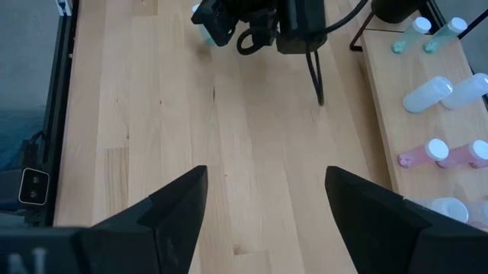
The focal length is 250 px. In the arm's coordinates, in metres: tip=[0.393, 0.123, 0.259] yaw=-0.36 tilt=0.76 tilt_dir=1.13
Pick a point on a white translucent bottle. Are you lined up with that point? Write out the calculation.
White translucent bottle: pixel (421, 26)
Where the gripper would land, going straight down: (238, 220)
Error right in the picture ≈ 0.280 m
Error up in the picture ≈ 0.285 m
Picture right, in the arm's axes = (cos(yaw), sin(yaw)) = (cos(-0.36), sin(-0.36)) = (0.936, -0.352)
Picture up, in the arm's axes = (-sin(yaw), cos(yaw)) = (0.352, 0.936)
Move = error right × picture right + error up × picture up = 0.280 × (0.936, -0.352) + 0.285 × (0.352, 0.936) = (0.362, 0.168) m
New position = tip + move = (0.393, 0.123) + (0.362, 0.168) = (0.755, 0.291) m
Distance to move = √(0.362² + 0.168²) = 0.399 m
Lined up (within 0.02 m)? 0.399 ≥ 0.02, so no
